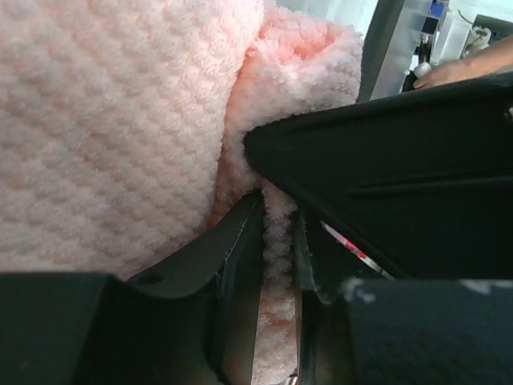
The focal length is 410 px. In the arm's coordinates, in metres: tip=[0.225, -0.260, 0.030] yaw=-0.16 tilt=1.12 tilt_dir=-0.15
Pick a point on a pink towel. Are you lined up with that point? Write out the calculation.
Pink towel: pixel (119, 68)
Going straight down, the gripper lands at: (221, 178)
Offset right in the image ≈ -0.026 m
Offset up in the image ≈ 0.073 m
Image right, in the arm's axes = (cos(yaw), sin(yaw)) = (cos(-0.16), sin(-0.16)) = (0.987, -0.159)
Image up, in the arm's axes = (-sin(yaw), cos(yaw)) = (0.159, 0.987)
Move = offset right * image right + offset up * image up = -0.026 * (0.987, -0.159) + 0.073 * (0.159, 0.987) = (-0.014, 0.076) m
New position = tip + move = (0.225, -0.260) + (-0.014, 0.076) = (0.211, -0.184) m
Distance to move = sqrt((-0.014)^2 + 0.076^2) = 0.077 m
Lined up (within 0.02 m)? 0.077 >= 0.02, so no
